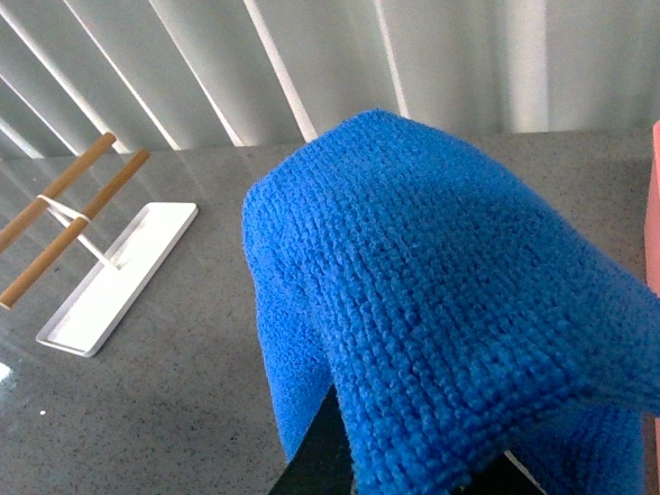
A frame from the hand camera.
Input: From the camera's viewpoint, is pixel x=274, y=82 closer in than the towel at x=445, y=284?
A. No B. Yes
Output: A
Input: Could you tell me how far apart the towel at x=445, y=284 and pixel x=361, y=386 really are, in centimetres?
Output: 1.9 centimetres
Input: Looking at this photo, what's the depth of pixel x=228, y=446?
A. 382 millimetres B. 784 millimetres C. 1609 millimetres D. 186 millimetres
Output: A
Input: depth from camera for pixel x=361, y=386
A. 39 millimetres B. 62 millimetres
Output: B
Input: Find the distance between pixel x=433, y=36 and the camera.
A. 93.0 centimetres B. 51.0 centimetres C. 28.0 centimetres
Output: B
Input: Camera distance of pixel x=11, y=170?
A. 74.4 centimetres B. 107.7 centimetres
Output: B
